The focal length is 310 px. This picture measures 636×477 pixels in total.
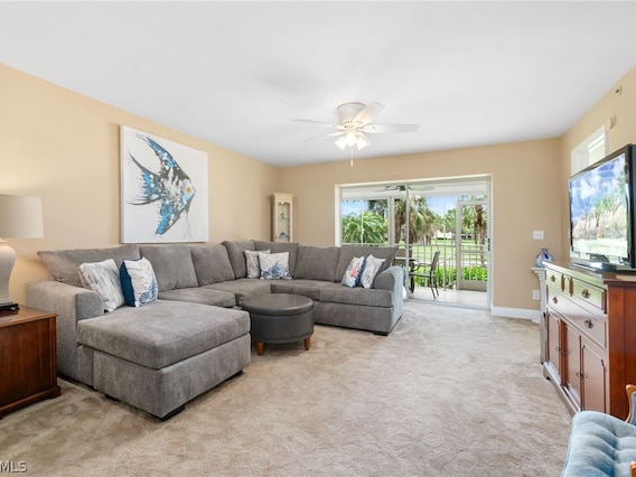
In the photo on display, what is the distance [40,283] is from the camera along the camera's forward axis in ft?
7.93

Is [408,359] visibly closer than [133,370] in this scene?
No

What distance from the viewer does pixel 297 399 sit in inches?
85.7

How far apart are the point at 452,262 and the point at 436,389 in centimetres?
426

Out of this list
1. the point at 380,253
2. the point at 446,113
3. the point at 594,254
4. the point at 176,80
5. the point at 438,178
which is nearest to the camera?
the point at 594,254

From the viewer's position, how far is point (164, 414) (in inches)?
72.1

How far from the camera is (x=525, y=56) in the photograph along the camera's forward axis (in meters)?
2.36

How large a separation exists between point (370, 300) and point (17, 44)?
12.3 feet

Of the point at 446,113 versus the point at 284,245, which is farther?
the point at 284,245

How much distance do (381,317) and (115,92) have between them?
139 inches

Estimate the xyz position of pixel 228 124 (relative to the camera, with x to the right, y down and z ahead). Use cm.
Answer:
(-108, -138, 377)

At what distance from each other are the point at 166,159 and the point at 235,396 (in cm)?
293

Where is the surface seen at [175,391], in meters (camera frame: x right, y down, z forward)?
(-0.87, 0.93, 1.88)

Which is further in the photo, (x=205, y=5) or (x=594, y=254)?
(x=594, y=254)

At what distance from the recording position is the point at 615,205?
1.90m

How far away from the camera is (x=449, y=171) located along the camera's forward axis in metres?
4.96

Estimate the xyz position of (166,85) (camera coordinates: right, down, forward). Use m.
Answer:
(-1.36, -1.36, 2.76)

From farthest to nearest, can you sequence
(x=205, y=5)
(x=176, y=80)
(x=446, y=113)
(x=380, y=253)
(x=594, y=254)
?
(x=380, y=253) → (x=446, y=113) → (x=176, y=80) → (x=594, y=254) → (x=205, y=5)

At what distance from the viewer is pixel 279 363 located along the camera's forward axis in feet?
9.11

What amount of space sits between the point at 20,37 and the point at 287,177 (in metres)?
4.37

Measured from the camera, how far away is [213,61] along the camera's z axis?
7.74 feet

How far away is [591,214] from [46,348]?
3.82 metres

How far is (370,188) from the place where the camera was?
19.1 ft
